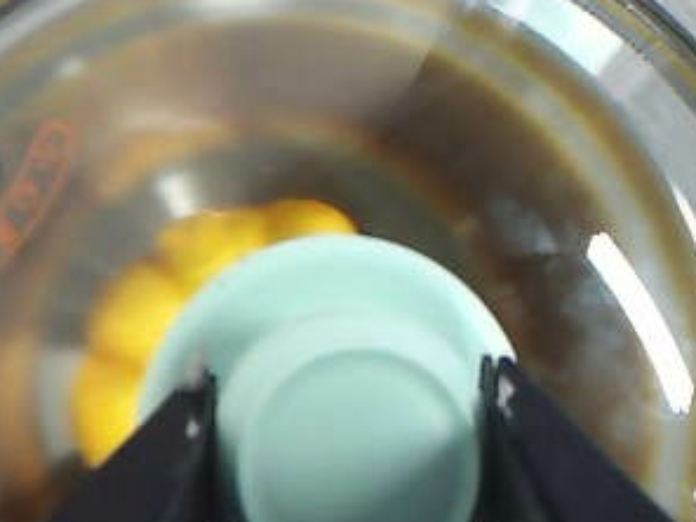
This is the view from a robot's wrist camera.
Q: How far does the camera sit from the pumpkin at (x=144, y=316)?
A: 15.8 cm
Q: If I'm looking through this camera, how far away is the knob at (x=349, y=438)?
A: 10.7 cm
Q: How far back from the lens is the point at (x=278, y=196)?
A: 15.9 cm
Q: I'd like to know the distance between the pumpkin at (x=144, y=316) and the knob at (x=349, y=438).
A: 6.0 cm
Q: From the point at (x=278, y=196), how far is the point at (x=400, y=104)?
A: 2.3 cm
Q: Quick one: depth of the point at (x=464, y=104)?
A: 15.8 cm
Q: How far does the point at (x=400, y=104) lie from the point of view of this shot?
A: 15.8 cm
